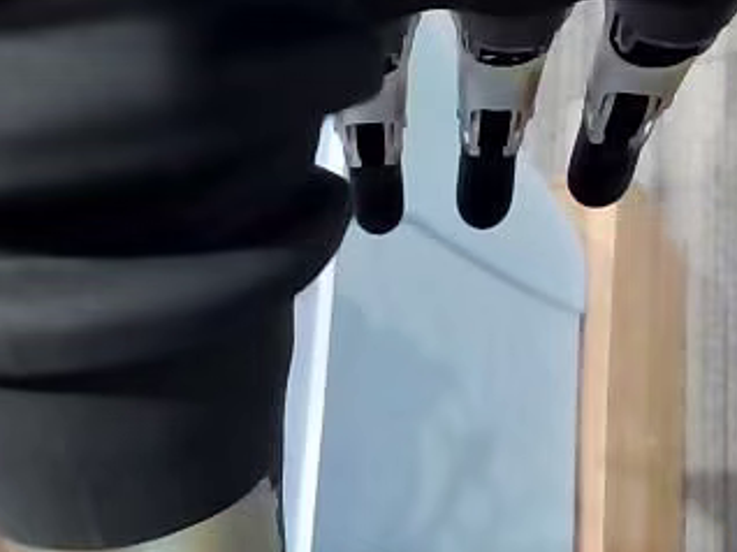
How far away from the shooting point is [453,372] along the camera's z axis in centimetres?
29.9

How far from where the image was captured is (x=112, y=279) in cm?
5.1

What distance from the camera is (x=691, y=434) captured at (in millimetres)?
568

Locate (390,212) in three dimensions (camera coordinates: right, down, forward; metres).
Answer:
(0.005, -0.014, 0.161)

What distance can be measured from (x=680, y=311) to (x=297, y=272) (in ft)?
2.02

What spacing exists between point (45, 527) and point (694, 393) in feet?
1.99

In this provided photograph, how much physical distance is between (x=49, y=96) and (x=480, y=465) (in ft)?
0.97

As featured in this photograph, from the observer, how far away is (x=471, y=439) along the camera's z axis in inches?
12.21

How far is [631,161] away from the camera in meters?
0.16

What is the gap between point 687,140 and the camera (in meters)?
0.66

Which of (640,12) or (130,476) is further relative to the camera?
(640,12)

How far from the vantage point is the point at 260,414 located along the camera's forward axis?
62mm

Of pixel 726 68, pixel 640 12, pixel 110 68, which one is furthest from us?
pixel 726 68

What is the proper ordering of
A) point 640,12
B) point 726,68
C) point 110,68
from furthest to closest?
point 726,68, point 640,12, point 110,68

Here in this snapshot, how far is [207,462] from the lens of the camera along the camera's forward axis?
0.06 m

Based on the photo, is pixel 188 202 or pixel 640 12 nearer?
pixel 188 202

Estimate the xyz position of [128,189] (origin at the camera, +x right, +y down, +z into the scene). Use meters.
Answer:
(-0.016, -0.006, 0.049)

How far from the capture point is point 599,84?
0.14 metres

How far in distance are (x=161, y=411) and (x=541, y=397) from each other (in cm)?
36.4

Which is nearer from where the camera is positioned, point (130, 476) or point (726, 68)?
point (130, 476)

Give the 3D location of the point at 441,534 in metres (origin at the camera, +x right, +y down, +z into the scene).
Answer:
(0.030, 0.104, 0.273)

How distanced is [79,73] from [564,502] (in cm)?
41.5

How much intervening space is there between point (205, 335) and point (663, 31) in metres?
0.08
